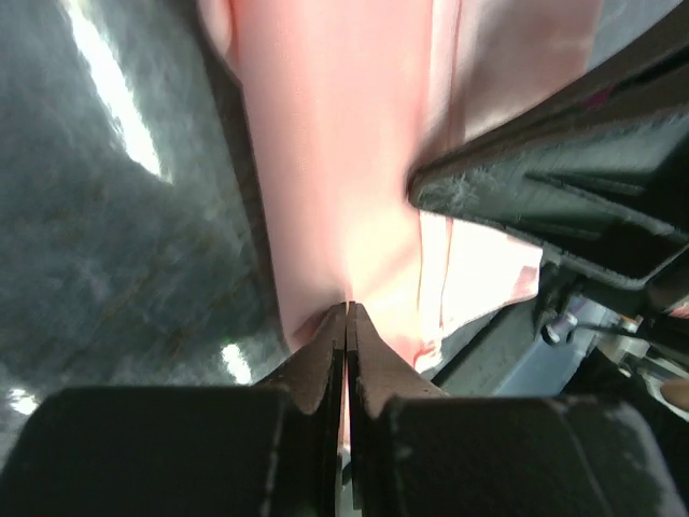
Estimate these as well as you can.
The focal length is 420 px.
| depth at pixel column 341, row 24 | 3.8 in |
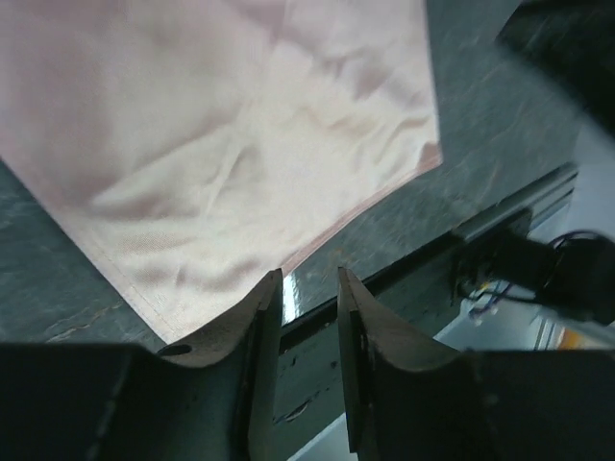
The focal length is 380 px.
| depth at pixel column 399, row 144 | 11.7 in |
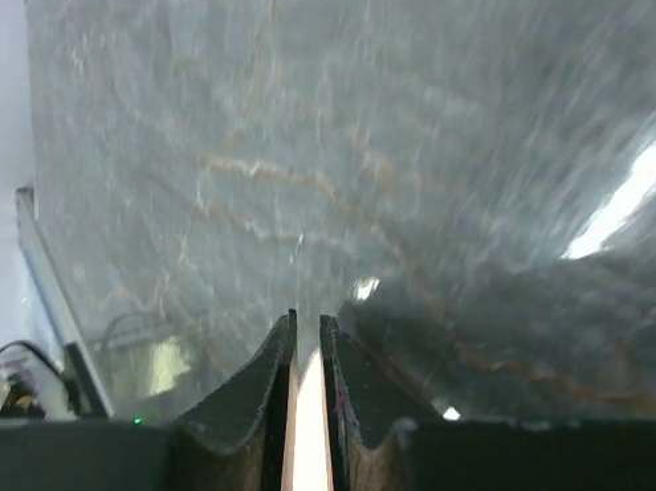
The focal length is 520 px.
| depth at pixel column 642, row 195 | 3.5 in |
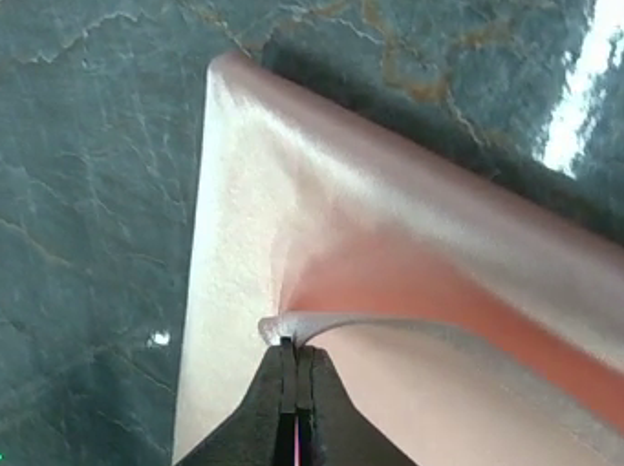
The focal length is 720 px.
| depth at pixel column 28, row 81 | 9.6 in |
